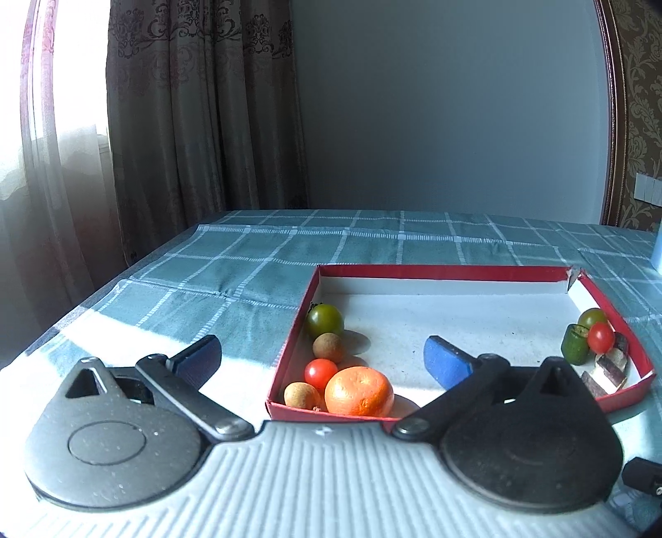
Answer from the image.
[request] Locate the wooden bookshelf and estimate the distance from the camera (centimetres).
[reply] Not in frame
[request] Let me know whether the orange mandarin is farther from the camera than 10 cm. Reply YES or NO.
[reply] YES
